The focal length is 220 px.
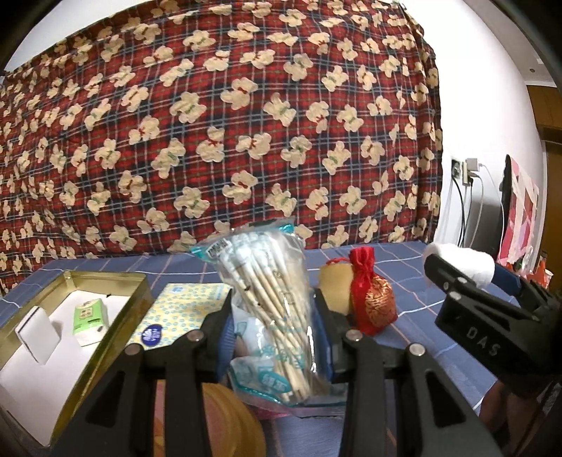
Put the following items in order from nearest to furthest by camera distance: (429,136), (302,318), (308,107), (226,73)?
(302,318) < (226,73) < (308,107) < (429,136)

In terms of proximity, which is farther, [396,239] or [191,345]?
[396,239]

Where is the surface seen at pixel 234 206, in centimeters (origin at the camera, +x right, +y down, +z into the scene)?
(-8.9, -7.5, 45.7)

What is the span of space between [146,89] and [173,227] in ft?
1.08

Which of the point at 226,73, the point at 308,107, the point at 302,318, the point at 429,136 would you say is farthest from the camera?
the point at 429,136

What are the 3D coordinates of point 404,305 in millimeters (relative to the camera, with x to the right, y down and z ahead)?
(203, 102, 280)

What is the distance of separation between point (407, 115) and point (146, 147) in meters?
0.69

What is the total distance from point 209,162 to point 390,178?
46.6cm

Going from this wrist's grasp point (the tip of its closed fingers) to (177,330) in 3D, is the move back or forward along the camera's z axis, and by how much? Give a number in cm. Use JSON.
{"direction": "forward", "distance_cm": 3.6}

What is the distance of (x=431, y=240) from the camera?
57.7cm

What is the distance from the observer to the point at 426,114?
0.44 metres

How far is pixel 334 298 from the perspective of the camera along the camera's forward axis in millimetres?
248

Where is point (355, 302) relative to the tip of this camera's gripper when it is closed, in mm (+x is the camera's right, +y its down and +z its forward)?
(96, 38, 103)

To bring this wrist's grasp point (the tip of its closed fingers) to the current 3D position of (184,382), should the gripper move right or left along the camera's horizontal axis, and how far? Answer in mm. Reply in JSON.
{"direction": "left", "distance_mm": 27}

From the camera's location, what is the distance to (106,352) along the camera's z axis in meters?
0.13

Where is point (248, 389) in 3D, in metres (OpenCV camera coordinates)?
(-0.011, 0.063, 0.075)

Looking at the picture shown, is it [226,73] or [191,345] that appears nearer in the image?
[191,345]

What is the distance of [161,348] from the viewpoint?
0.07 m

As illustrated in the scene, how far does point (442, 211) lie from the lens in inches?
23.32

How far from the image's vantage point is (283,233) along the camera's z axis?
12.2 centimetres

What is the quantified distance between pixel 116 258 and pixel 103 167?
0.22m

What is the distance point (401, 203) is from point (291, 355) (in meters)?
0.59

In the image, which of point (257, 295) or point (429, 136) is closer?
point (257, 295)

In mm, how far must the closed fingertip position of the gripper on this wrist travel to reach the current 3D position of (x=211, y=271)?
296

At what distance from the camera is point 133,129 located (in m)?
0.34

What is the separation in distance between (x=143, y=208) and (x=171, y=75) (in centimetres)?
31.1

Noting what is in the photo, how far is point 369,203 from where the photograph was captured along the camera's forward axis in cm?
51.7
